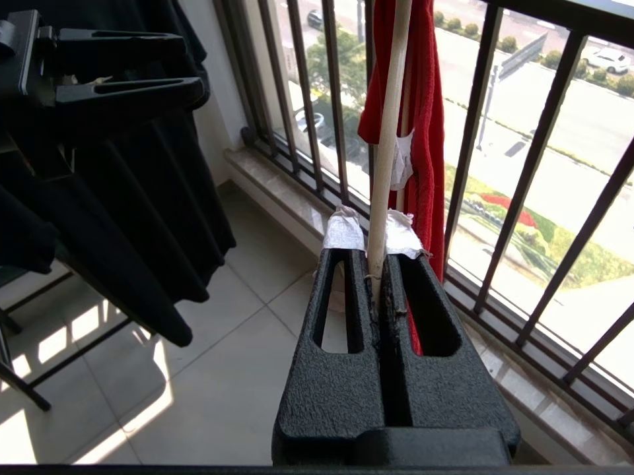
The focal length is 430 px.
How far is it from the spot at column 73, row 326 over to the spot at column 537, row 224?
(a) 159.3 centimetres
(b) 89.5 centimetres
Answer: (a)
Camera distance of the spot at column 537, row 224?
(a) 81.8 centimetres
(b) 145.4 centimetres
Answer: (a)
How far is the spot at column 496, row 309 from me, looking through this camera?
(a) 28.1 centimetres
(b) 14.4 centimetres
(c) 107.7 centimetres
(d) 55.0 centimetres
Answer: (c)
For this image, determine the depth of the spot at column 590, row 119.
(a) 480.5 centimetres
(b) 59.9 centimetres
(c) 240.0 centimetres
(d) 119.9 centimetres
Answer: (b)
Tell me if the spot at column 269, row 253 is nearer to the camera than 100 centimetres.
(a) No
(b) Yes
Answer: (a)
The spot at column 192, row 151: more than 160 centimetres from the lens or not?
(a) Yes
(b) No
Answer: (b)
